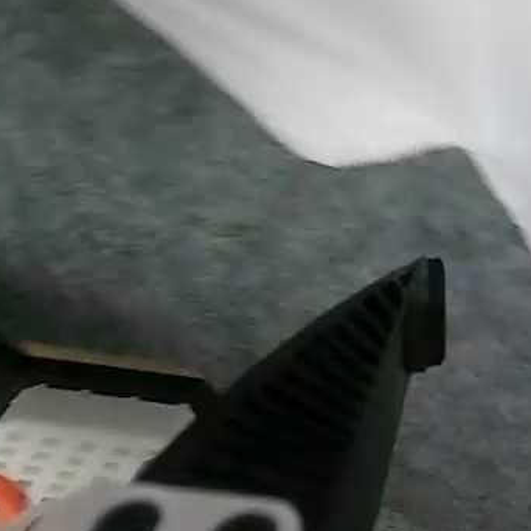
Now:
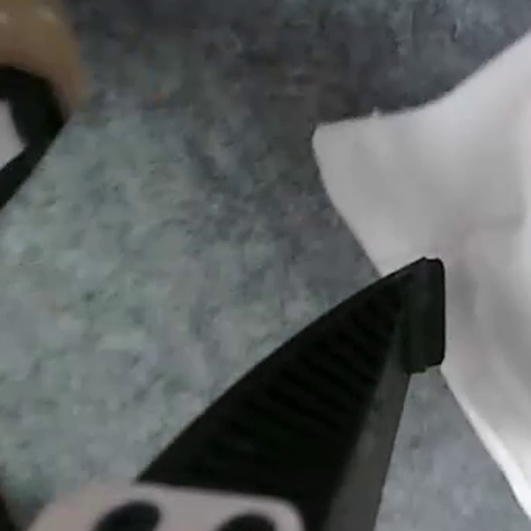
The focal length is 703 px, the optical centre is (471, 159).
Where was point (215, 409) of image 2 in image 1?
on the gripper
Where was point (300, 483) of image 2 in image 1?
on the gripper
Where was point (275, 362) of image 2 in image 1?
on the gripper
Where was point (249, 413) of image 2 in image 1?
on the gripper
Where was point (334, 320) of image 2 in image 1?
on the gripper
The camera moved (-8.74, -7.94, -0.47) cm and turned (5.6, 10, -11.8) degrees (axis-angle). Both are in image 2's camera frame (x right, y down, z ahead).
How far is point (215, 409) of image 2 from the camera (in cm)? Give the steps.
Same point in image 1: it moves with the camera, so can't triangulate
Estimated depth ≈ 8.9 cm
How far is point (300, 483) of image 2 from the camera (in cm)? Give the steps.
Same point in image 1: it moves with the camera, so can't triangulate
Estimated depth ≈ 8.0 cm
